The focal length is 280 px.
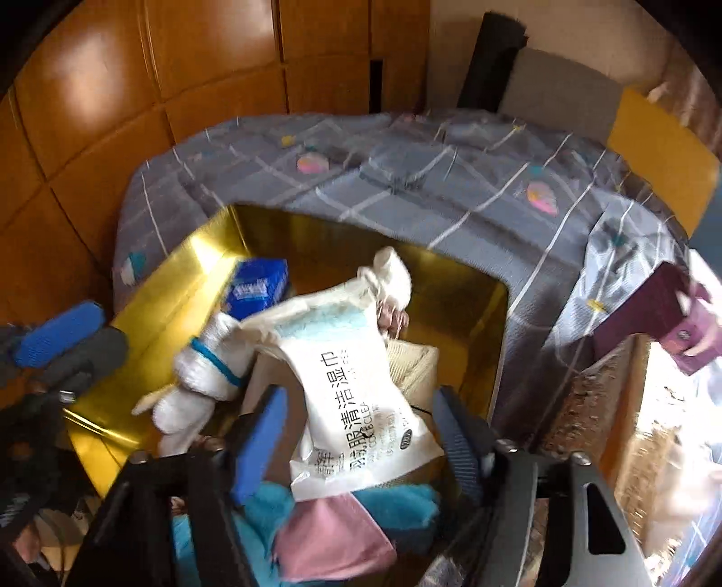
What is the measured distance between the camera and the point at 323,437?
0.392ft

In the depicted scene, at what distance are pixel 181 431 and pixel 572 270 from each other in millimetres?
389

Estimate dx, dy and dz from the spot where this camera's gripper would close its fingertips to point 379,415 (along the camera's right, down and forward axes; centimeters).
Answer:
(0.9, 1.3, 0.2)

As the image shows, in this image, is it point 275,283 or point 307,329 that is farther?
point 275,283

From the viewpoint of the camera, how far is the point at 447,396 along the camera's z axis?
0.330 feet

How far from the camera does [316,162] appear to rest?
39.8 cm

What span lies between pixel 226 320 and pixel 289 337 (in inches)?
2.26

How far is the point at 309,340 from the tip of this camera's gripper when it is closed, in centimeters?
3.6

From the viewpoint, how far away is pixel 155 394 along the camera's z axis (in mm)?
161

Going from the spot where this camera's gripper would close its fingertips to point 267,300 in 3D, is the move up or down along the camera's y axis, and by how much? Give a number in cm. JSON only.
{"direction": "up", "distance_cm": 4.8}

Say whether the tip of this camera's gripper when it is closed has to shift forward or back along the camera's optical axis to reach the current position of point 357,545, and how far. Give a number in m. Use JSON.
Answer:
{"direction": "back", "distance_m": 0.031}

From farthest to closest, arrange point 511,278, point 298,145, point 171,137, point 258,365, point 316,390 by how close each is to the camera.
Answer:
1. point 171,137
2. point 298,145
3. point 511,278
4. point 258,365
5. point 316,390

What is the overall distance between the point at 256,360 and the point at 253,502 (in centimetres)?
9.8

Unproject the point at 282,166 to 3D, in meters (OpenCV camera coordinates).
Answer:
(-0.128, -0.248, 0.402)

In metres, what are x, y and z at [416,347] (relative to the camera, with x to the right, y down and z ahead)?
(0.039, 0.022, 0.186)

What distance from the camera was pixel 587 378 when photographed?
0.462ft

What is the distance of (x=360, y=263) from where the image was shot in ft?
0.79

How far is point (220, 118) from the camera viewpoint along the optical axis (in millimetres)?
589

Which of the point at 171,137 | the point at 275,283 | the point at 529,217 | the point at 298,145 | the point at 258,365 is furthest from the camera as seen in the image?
the point at 171,137

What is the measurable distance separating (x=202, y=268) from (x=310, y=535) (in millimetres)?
260

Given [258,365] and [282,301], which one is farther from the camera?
[282,301]

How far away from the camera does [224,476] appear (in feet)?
0.20

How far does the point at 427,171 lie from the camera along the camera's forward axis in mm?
364

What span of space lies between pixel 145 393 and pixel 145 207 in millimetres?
381

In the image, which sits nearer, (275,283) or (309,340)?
(309,340)

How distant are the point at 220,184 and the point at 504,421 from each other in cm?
49.6

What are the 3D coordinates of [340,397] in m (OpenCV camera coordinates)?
(-0.009, 0.039, 0.127)
